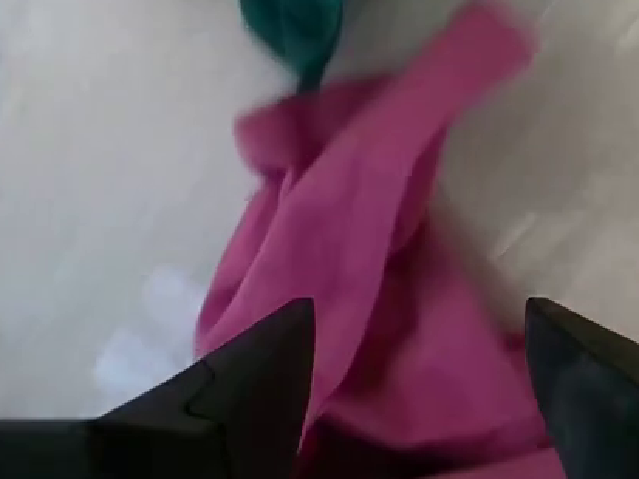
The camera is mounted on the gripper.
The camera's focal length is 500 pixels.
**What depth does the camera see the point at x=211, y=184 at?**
It's 20.9 centimetres away.

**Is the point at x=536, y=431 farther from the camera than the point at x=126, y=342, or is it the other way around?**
I'd go with the point at x=126, y=342.

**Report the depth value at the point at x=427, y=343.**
Depth: 16.4 centimetres.

